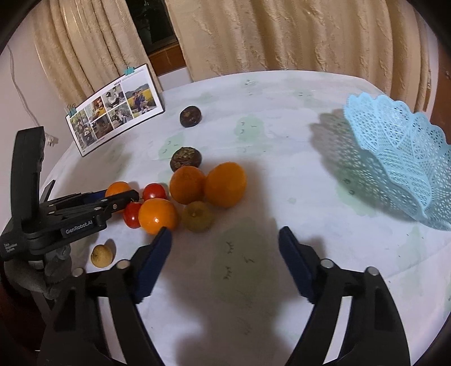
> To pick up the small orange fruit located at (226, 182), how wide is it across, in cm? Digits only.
3.6
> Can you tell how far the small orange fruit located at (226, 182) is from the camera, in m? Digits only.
0.146
